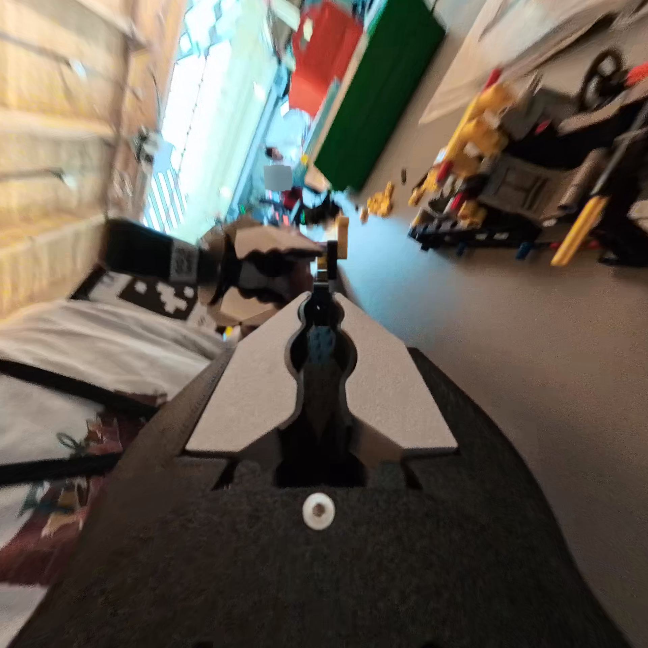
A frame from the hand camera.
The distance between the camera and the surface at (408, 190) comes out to 329 mm.
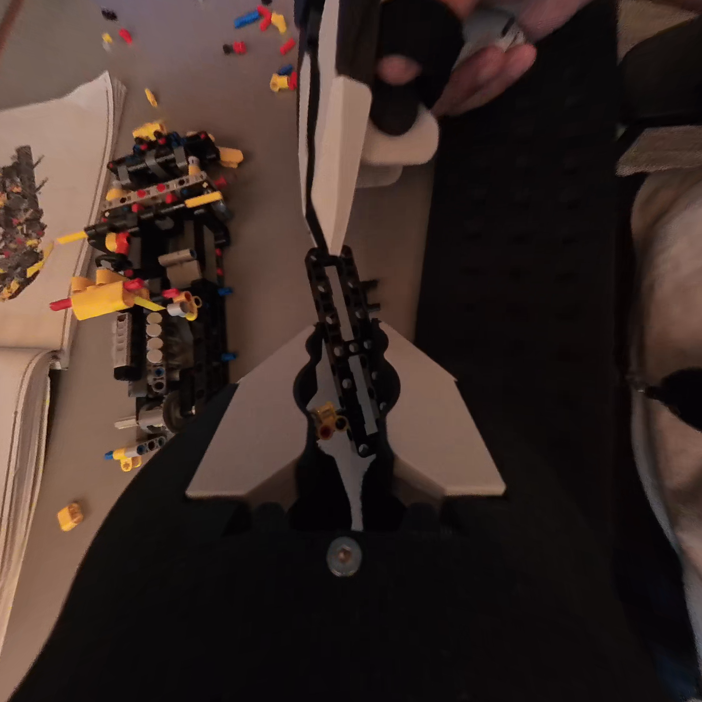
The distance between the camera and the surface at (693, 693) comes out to 205 mm.
